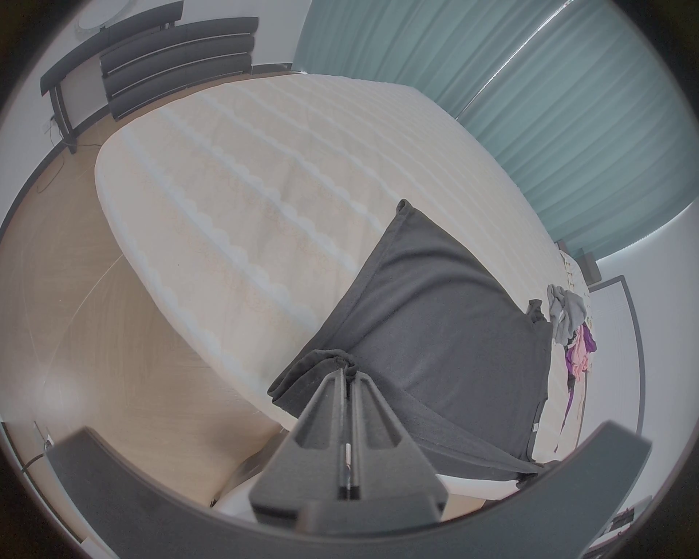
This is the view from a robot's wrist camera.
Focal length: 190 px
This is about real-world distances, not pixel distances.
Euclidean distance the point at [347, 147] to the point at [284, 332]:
308 millimeters
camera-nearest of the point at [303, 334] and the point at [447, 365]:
the point at [303, 334]
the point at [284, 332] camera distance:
164 millimeters
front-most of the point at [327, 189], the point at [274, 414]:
the point at [274, 414]
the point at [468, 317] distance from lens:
254 millimeters
